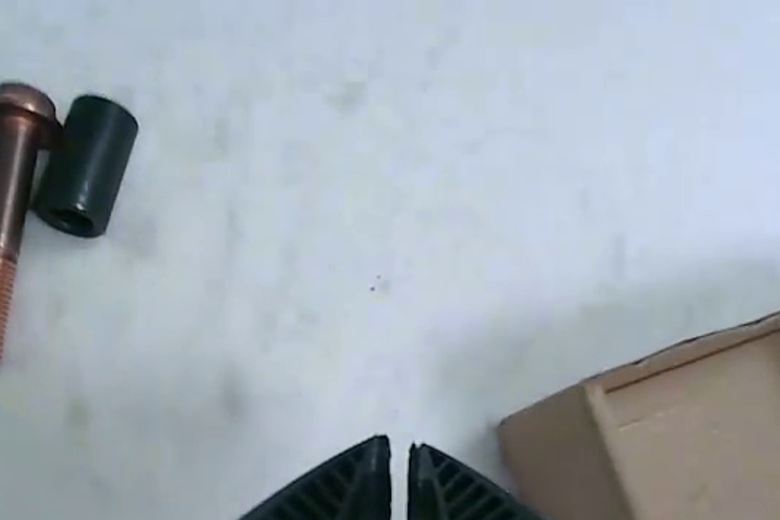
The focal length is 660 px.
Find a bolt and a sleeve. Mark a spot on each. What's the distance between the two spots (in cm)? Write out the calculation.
Bolt: pixel (5, 219), depth ≈ 16.0 cm
Sleeve: pixel (86, 164), depth ≈ 16.7 cm
Gap across the image ≈ 2.2 cm
Depth gap = 16.7 − 16.0 = 0.7 cm
Total distance = √(gap across the image² + depth gap²) = √(2.2² + 0.7²) = 2.3 cm
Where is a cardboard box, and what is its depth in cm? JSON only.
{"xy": [736, 484], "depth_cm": 21.1}
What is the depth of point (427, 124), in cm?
21.4
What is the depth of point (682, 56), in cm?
25.9
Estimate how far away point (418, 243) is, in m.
0.201
